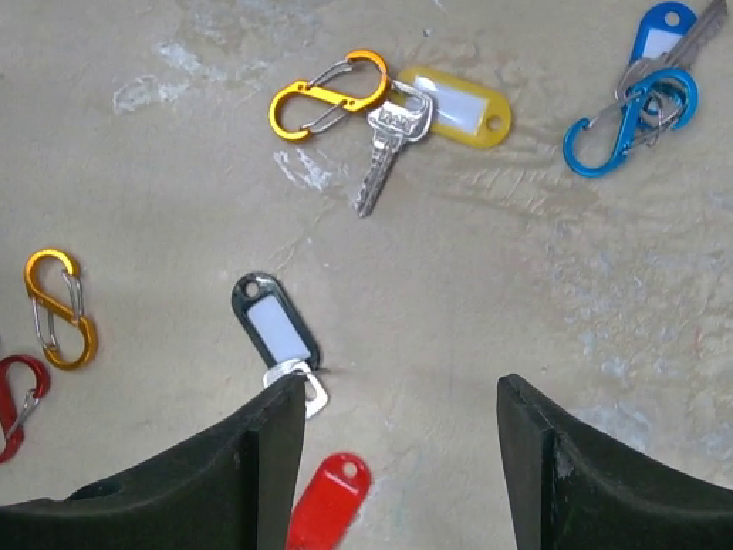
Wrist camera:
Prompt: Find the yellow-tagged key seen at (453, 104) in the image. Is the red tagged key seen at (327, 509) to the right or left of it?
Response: Left

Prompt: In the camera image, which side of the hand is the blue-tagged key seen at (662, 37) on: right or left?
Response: Right

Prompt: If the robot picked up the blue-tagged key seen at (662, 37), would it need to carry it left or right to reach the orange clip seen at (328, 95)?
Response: Left

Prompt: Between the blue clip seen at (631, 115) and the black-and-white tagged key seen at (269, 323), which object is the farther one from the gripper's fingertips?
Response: The blue clip

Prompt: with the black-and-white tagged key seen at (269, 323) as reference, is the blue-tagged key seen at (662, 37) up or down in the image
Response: Up

